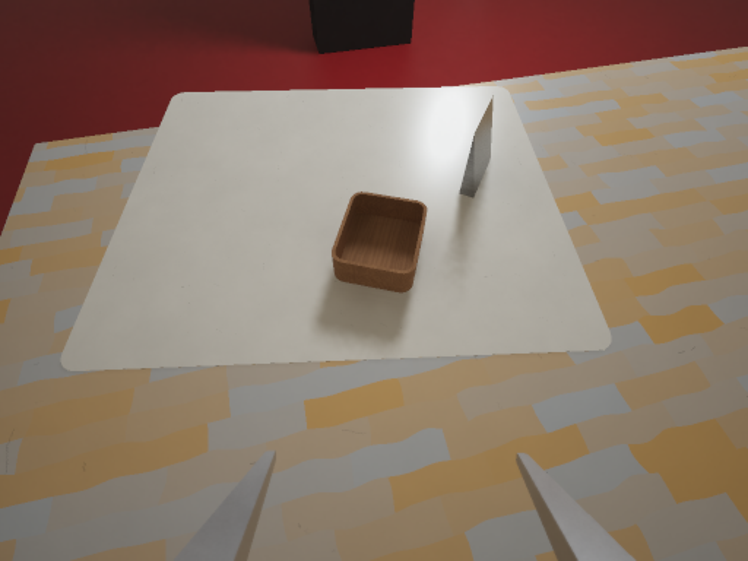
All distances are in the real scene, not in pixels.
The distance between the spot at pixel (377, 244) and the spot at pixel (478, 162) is 0.157 m.
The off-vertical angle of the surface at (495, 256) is 90°.
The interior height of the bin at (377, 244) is 0.031 m.
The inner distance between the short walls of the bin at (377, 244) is 0.093 m.
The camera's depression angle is 56°.
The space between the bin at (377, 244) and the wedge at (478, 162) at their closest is 0.073 m.
